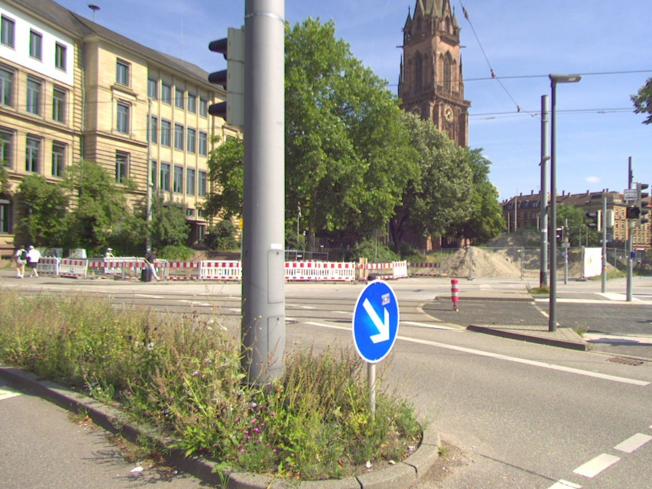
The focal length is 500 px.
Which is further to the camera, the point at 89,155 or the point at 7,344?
the point at 89,155

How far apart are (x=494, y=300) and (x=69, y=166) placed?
1592 inches

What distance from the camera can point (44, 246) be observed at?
129 feet

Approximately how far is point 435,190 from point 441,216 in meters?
3.59

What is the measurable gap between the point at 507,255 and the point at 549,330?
114ft

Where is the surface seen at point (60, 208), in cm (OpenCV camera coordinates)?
(-2089, -276, 4169)

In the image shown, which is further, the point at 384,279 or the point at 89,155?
the point at 89,155

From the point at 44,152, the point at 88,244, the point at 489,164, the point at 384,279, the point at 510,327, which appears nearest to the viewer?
the point at 384,279

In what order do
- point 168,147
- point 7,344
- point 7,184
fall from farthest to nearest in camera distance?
point 168,147, point 7,184, point 7,344

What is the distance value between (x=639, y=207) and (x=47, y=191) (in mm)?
38353

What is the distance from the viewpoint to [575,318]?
11.5 metres

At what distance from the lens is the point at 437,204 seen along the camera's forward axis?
4786 cm

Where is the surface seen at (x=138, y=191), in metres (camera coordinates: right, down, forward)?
(-14.56, -4.00, 40.50)

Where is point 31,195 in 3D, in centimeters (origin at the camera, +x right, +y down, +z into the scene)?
(-2123, -346, 3823)

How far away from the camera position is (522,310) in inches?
533

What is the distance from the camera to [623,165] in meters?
15.3

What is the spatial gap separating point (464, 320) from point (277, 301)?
6711 millimetres

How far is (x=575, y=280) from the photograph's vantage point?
30.1m

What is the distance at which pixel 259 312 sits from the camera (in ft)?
42.8

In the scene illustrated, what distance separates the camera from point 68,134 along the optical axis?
4416 cm

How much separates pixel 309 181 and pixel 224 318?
26.8 m

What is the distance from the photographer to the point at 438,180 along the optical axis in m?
48.8

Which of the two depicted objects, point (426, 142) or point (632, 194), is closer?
point (632, 194)
